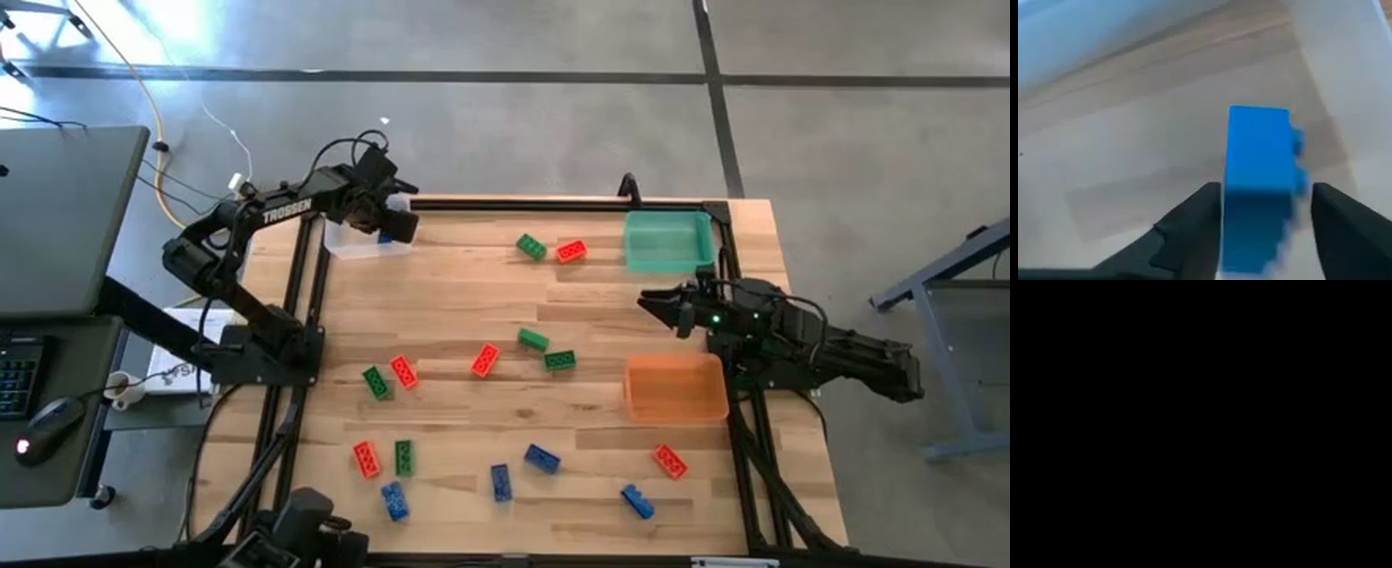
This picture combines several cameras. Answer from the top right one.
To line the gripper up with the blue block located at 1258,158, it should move 0.2 inches left and 0.6 inches up.
